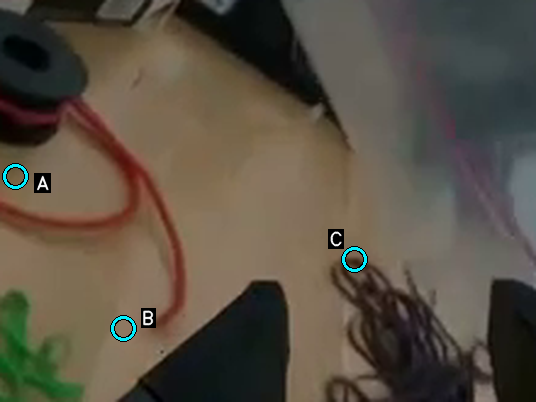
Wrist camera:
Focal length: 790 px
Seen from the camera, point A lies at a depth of 39 cm.
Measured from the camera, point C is 52 cm away.
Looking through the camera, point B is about 37 cm away.
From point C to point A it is 23 cm.
